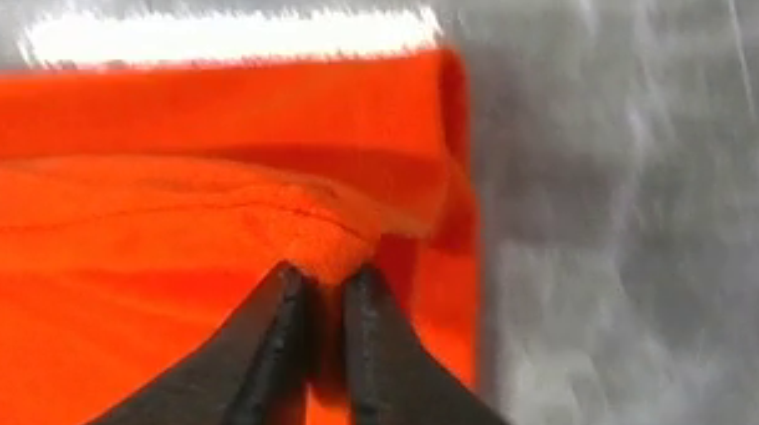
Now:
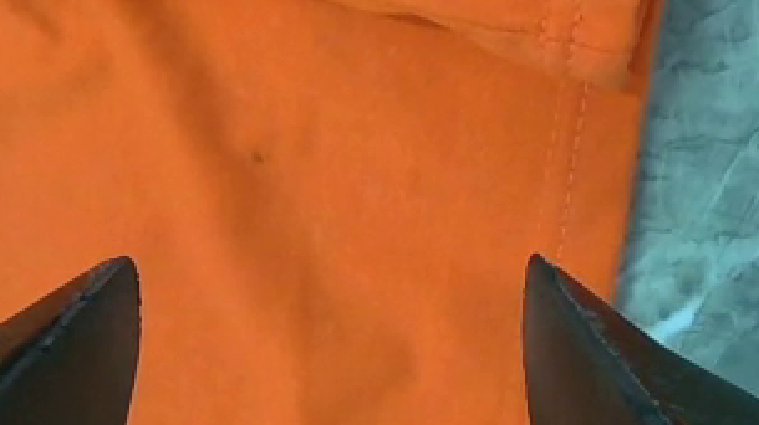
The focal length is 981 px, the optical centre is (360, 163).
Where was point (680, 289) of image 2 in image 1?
out of view
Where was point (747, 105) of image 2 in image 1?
out of view
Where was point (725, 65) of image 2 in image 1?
out of view
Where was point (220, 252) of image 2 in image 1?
out of view
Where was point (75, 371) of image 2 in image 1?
on the gripper
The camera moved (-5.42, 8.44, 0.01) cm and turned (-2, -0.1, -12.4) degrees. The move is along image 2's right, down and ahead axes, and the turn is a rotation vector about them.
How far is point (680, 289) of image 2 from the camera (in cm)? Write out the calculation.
In image 1: out of view, so can't triangulate
Estimated depth ≈ 20.5 cm
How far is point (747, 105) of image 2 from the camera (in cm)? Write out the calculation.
In image 1: out of view, so can't triangulate
Estimated depth ≈ 19.8 cm
